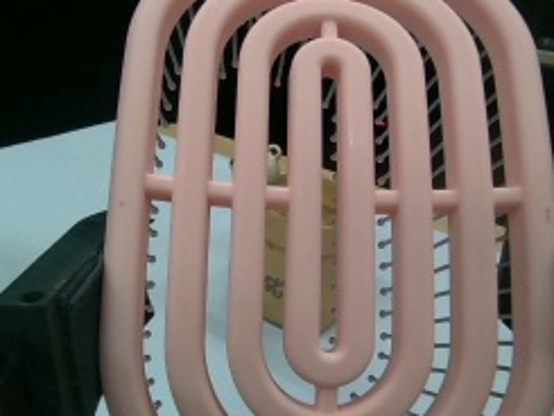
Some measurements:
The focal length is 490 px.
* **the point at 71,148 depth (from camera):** 21.7 inches
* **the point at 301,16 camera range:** 3.4 inches
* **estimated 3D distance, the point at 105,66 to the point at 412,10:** 57.0 inches
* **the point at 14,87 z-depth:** 47.2 inches
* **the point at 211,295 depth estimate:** 13.0 inches
